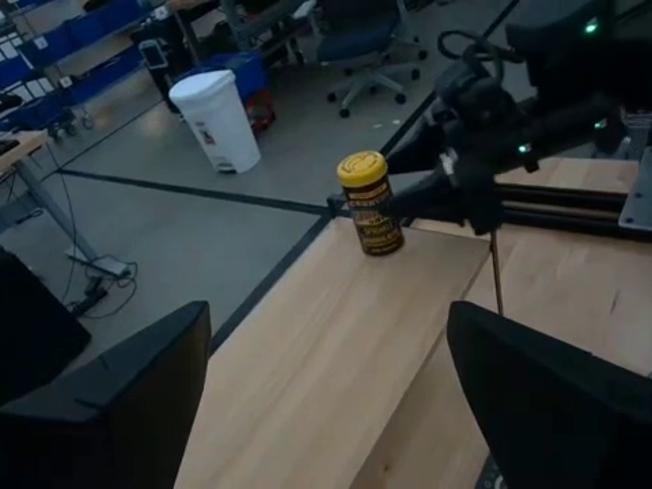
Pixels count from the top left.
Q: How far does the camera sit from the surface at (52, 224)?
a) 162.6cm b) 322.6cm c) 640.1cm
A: b
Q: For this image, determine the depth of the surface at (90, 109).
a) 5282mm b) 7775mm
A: a
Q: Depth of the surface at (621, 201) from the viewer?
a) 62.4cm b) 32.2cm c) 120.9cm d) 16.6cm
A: a
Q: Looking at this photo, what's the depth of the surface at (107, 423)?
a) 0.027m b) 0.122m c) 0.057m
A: c
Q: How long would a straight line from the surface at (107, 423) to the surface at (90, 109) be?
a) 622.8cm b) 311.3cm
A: a
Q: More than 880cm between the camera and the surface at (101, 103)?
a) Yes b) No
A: b
